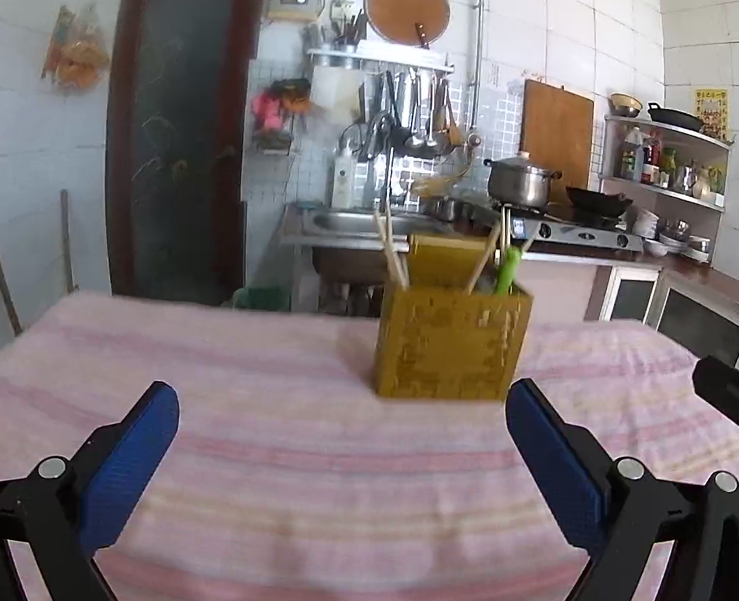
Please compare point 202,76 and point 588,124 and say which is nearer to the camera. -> point 202,76
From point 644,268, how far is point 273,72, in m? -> 1.69
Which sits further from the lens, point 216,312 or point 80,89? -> point 80,89
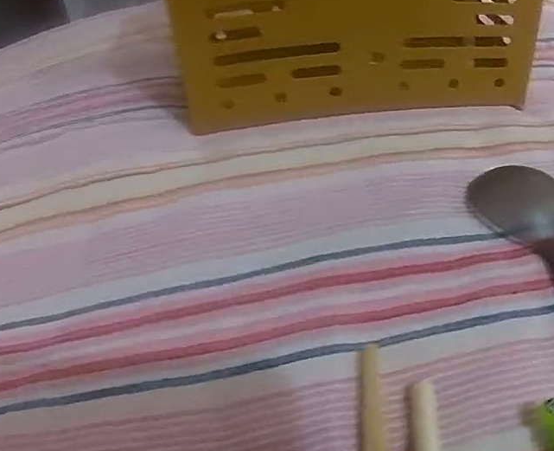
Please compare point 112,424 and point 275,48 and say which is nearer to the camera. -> point 112,424
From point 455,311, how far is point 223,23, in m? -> 0.13
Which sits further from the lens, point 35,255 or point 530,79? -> point 530,79
